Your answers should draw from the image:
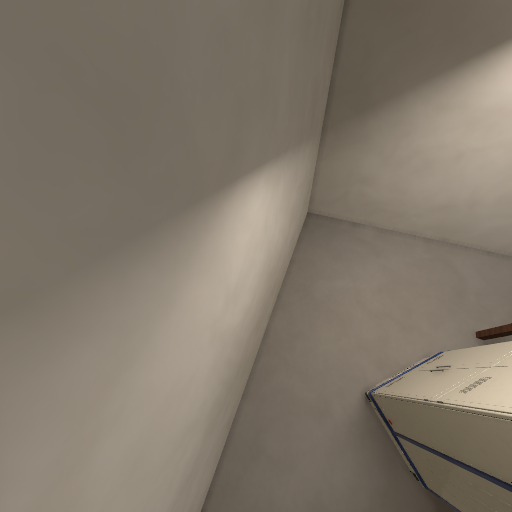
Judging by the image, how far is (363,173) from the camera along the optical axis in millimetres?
2131

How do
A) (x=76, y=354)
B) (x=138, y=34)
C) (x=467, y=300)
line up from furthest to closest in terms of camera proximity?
(x=467, y=300)
(x=76, y=354)
(x=138, y=34)

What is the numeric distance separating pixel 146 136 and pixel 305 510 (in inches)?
93.44

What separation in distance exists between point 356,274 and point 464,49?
1852 millimetres

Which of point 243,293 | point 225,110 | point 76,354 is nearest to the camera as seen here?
point 76,354

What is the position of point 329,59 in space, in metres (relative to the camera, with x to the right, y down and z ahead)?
(0.488, -1.305, 1.344)

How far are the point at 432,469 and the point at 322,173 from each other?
2.486 metres

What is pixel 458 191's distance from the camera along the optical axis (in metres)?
1.931

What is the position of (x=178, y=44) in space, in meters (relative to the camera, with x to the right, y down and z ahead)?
(-0.111, -0.304, 0.291)

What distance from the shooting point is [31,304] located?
0.214 m

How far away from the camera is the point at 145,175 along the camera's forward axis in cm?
29.9

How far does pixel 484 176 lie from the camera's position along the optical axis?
5.760 ft

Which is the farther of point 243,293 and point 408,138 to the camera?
point 408,138

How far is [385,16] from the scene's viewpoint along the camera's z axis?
1.263 metres

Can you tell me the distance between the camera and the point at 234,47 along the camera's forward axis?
407 millimetres

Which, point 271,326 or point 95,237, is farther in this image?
point 271,326

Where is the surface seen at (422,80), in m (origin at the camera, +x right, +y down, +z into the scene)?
(1.175, -1.238, 1.427)

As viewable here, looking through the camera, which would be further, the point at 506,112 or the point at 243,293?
the point at 506,112

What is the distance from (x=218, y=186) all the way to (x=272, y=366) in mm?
1917

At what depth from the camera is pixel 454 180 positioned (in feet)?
6.127

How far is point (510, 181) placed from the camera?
1716mm

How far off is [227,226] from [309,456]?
201.1 centimetres

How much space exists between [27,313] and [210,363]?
691 millimetres
